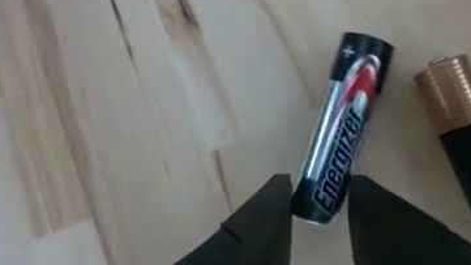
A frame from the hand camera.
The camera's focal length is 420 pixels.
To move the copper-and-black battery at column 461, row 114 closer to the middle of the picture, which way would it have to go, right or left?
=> left
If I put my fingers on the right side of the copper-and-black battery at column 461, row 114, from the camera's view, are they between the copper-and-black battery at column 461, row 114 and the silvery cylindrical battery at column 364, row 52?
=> no
